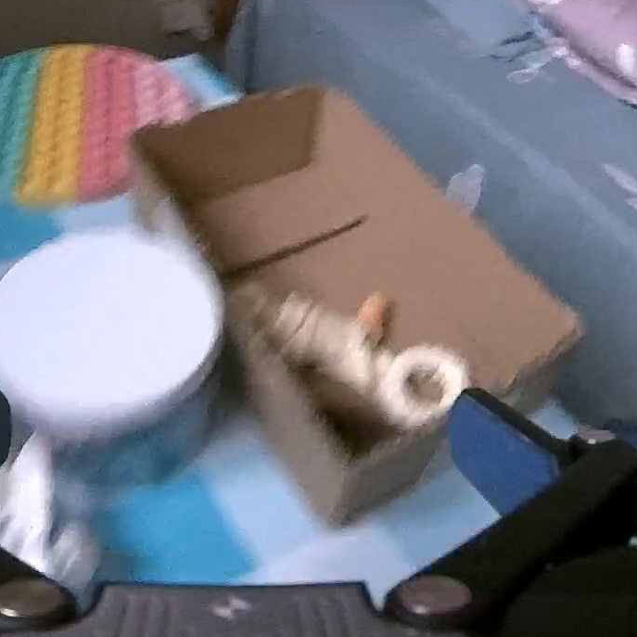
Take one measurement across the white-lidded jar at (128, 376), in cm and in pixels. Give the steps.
True size ≈ 11.3 cm
Edges: (55, 241), (178, 467)
Size in the image = √((178 − 55)² + (467 − 241)²) = 257 px
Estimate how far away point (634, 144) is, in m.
0.741
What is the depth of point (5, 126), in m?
0.477
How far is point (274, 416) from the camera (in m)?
0.287
